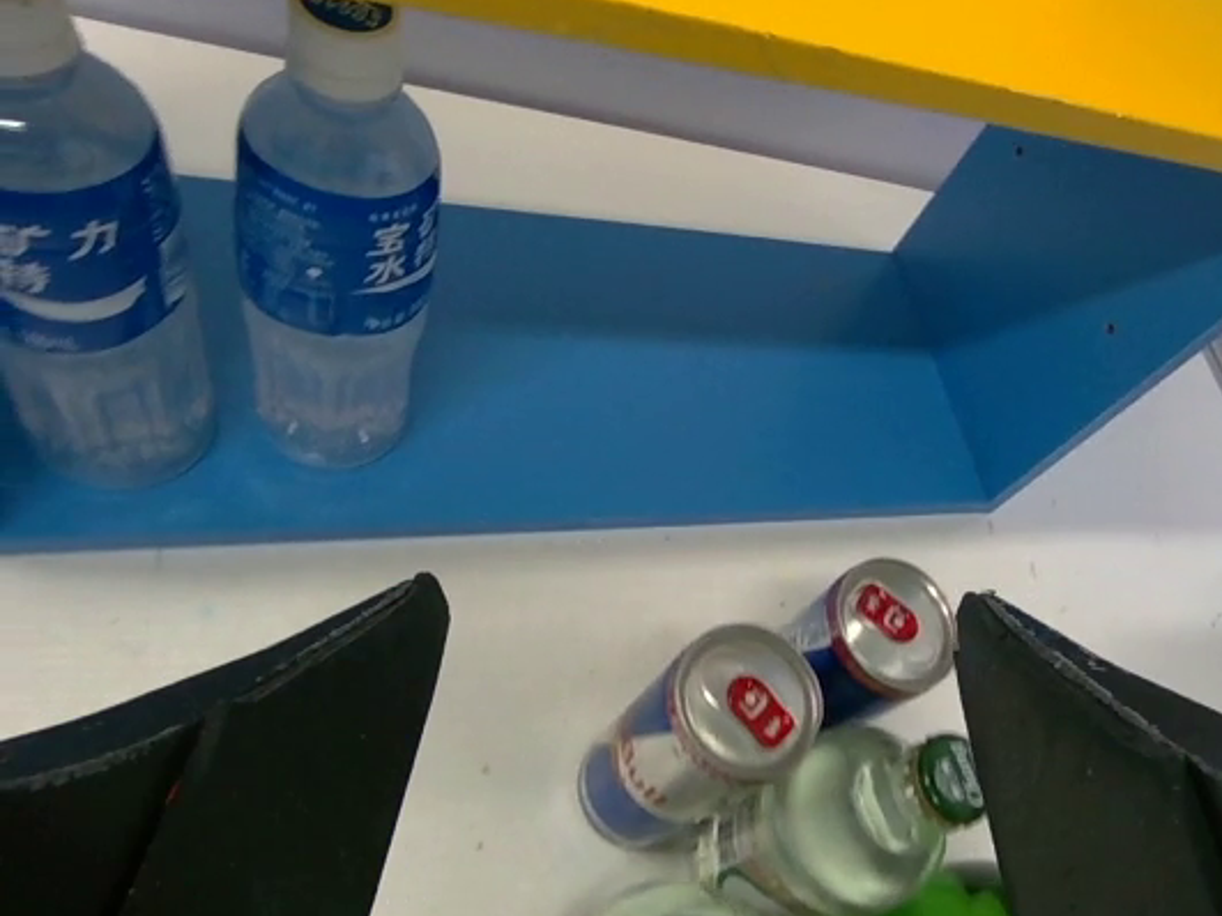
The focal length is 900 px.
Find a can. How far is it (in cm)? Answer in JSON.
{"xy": [728, 719], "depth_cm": 28.5}
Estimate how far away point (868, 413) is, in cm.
54.7
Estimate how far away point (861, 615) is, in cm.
32.4
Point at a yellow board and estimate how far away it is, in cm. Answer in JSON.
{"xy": [1142, 47], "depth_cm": 30.4}
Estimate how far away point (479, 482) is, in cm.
42.6
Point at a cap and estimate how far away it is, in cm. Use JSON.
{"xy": [346, 47], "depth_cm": 24.5}
